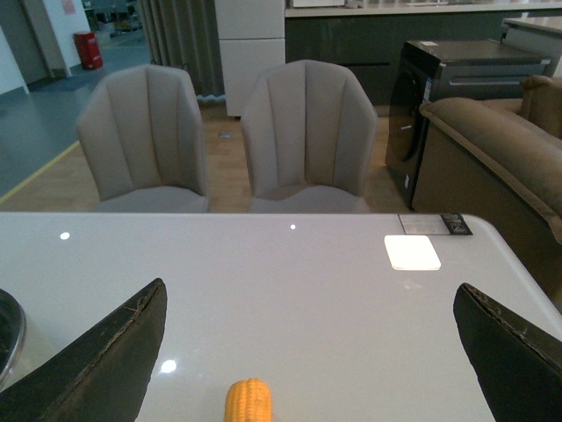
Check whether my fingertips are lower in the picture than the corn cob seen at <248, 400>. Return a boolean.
False

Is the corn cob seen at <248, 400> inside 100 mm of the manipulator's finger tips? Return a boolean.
False

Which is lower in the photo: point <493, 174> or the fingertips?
The fingertips

